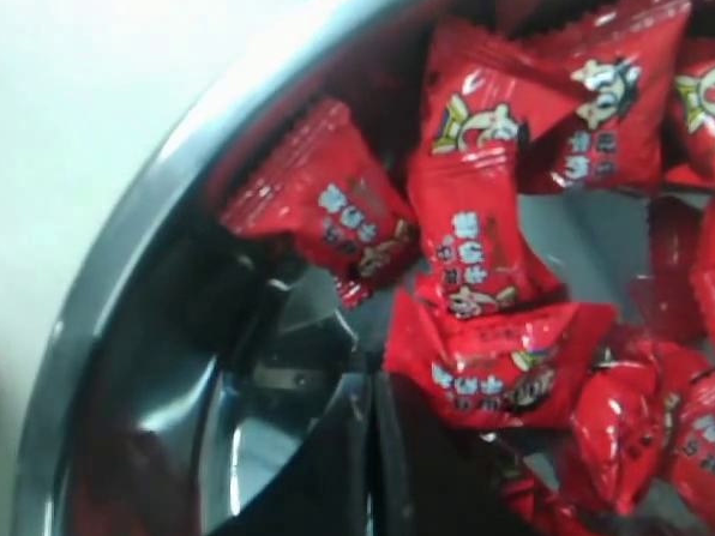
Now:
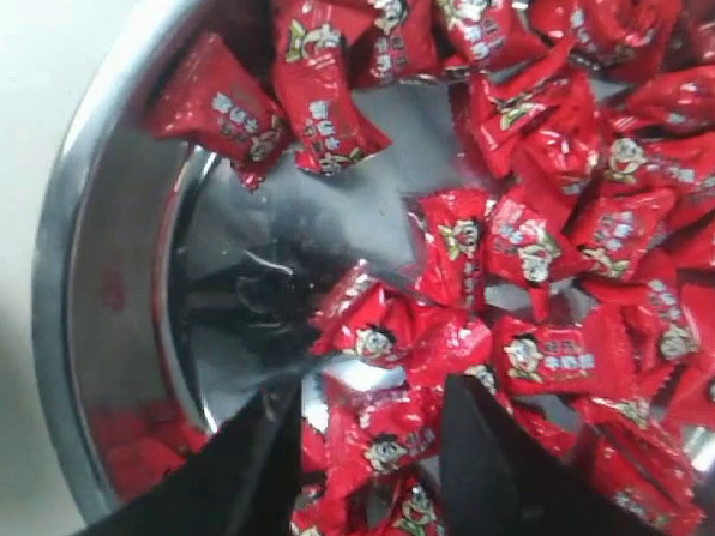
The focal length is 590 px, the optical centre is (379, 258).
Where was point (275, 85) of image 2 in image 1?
[410, 183]
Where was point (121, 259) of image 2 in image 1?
[159, 390]
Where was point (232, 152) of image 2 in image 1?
[334, 264]
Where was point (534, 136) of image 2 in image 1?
out of view
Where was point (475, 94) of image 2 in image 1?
[709, 227]
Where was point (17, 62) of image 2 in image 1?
[91, 102]
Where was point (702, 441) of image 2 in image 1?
out of view
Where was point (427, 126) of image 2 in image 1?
[616, 255]
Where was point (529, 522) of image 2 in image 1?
on the gripper
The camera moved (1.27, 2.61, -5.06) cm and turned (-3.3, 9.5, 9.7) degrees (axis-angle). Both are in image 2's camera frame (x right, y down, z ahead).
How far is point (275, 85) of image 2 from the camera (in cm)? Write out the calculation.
Match in image 1: (410, 183)
Lens distortion: small
With the camera's turn undone = (410, 183) rotated by (3.3, -9.5, -9.7) degrees = (296, 152)
Parallax in y = 152 - 85 = 67 px
Pixels from centre = 152 - 258 = -106 px
Depth = (focal length × move down - pixels from centre × move ahead) / parallax = (590 × 2.61 - (-106) × (-5.06)) / 67 = (1539.9 - 536.36) / 67 = 1003.54 / 67 = 15.0 cm
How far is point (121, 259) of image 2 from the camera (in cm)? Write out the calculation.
Match in image 1: (159, 390)
Lens distortion: small
With the camera's turn undone = (159, 390) rotated by (3.3, -9.5, -9.7) degrees = (69, 409)
Parallax in y = 409 - 259 = 150 px
Pixels from centre = 409 - 258 = 151 px
Depth = (focal length × move down - pixels from centre × move ahead) / parallax = (590 × 2.61 - 151 × (-5.06)) / 150 = (1539.9 - (-764.06)) / 150 = 2303.96 / 150 = 15.4 cm
